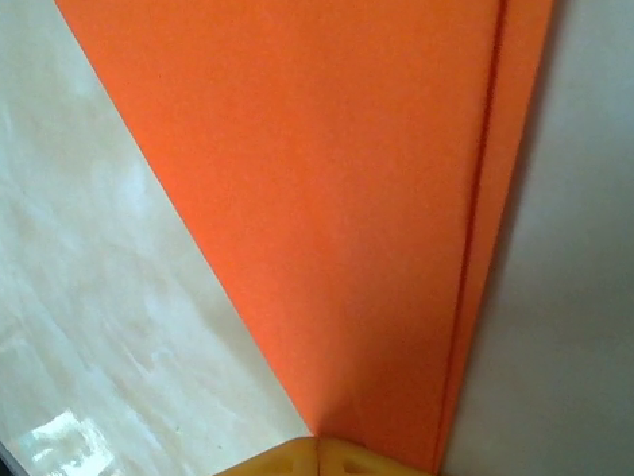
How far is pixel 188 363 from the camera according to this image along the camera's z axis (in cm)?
11.3

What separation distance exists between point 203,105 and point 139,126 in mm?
18

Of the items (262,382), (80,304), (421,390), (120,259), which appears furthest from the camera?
(80,304)

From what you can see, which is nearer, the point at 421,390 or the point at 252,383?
the point at 421,390

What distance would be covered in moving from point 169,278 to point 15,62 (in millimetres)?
64

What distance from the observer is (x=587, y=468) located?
6.0 cm

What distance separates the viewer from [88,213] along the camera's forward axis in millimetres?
122

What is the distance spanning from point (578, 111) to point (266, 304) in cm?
5.7

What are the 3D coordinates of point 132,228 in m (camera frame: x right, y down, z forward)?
(-0.038, -0.002, 0.111)

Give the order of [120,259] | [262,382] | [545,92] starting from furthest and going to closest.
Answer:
[120,259] → [262,382] → [545,92]

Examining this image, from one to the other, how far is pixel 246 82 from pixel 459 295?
0.142ft

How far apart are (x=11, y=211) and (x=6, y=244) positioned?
1.8cm

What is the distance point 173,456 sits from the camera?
13.3 centimetres

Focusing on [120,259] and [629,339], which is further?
[120,259]

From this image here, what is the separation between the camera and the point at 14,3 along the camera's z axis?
0.376 feet

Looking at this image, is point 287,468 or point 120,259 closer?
point 287,468

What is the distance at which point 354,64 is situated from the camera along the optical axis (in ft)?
0.22

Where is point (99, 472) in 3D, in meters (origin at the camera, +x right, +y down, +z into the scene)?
(-0.075, 0.081, 0.178)

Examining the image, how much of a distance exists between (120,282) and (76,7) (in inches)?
2.26

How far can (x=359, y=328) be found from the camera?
0.08 metres

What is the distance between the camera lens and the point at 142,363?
5.03 inches

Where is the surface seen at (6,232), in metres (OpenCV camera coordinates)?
(-0.096, -0.002, 0.163)

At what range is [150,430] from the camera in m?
0.14
